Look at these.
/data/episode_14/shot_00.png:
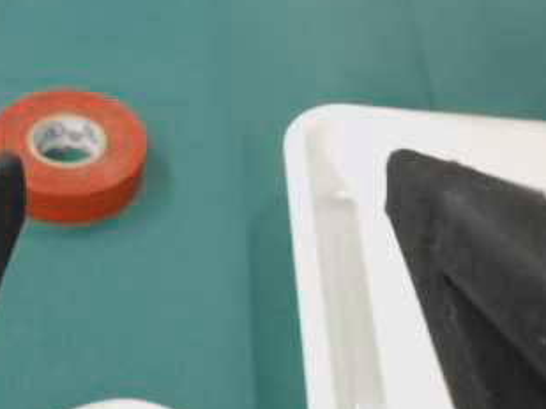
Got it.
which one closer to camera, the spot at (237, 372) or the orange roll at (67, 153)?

The spot at (237, 372) is nearer the lens.

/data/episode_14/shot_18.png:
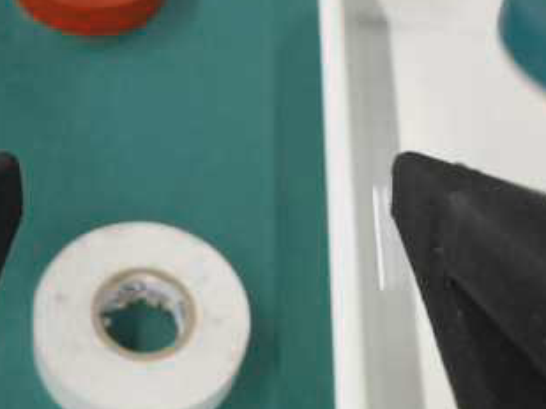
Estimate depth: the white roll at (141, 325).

Roughly 42.1 centimetres from the viewpoint.

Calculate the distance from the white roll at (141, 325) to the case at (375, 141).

13.3 centimetres

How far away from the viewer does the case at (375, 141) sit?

Somewhere near 48.7 centimetres.

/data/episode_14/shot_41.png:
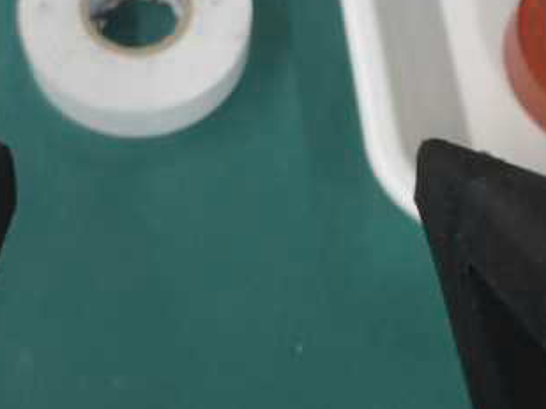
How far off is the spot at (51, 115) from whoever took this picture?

It's about 36.9 centimetres away.

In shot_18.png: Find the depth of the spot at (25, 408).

The spot at (25, 408) sits about 39.6 centimetres away.

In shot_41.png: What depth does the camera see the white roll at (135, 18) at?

Roughly 38.4 centimetres.

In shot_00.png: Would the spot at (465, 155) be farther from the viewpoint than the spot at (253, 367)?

Yes.

